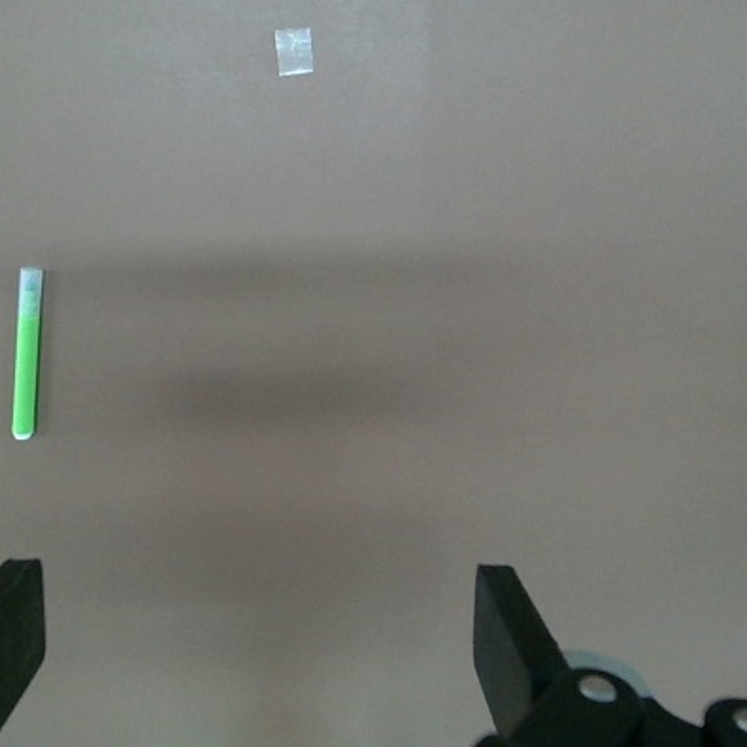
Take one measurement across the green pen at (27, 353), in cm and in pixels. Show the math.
Actual size: about 13.2 cm
Edges: (23, 440), (32, 269)
Apparent size = sqrt((32 - 23)^2 + (440 - 269)^2) = 171 px
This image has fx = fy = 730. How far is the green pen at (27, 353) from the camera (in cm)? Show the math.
Distance = focal length * actual size / apparent size = 730 * 13.2 / 171 = 56.4 cm
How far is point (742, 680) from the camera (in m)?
0.625
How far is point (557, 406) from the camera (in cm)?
56.4
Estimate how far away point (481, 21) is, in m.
0.498
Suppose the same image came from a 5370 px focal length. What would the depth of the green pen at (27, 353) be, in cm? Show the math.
Distance = focal length * actual size / apparent size = 5370 * 13.2 / 171 = 414.5 cm
